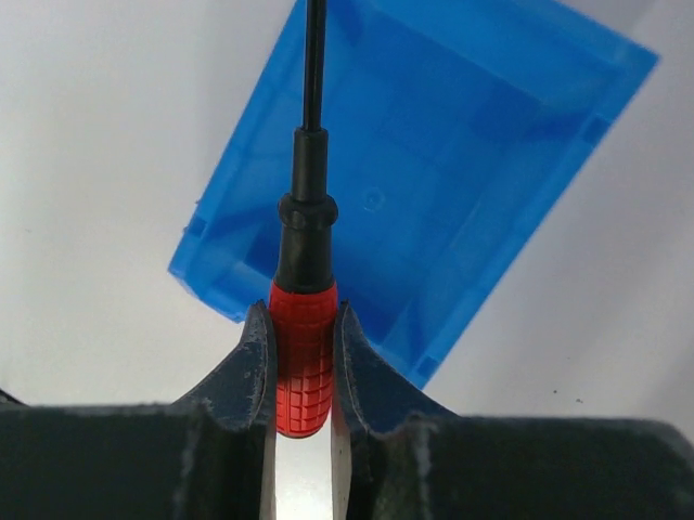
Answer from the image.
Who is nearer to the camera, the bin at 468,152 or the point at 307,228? point at 307,228
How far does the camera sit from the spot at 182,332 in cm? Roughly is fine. 38
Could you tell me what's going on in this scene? Two dark gripper fingers are holding an object with a textured red end and a black upper part that leads to a thin black length. Behind it, a blue container sits at an angle on a pale surface.
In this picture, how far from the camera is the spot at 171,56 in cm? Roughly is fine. 34
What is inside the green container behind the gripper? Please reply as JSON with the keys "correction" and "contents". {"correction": "The container is blue, not green.", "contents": "It looks empty."}
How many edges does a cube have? A cube has 12 edges.
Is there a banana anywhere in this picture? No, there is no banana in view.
